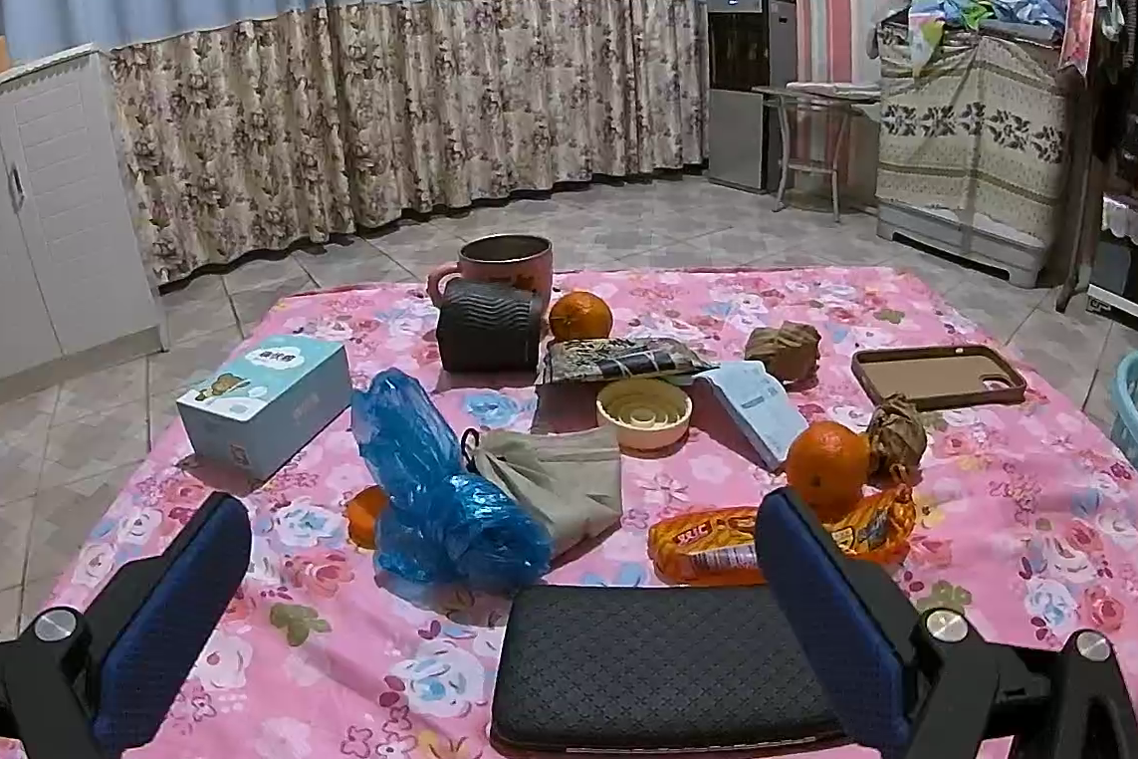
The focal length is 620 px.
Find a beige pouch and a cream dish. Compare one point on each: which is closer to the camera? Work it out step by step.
Beige pouch: at (560, 479), depth ≈ 32.0 cm
Cream dish: at (644, 414), depth ≈ 39.1 cm
Comparison: 32.0 < 39.1
Closer: beige pouch
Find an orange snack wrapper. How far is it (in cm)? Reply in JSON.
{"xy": [704, 544], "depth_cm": 26.2}
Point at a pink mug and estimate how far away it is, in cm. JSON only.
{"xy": [505, 265], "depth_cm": 48.6}
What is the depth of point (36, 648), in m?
0.05
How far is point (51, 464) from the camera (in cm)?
115.3
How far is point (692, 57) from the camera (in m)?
2.91
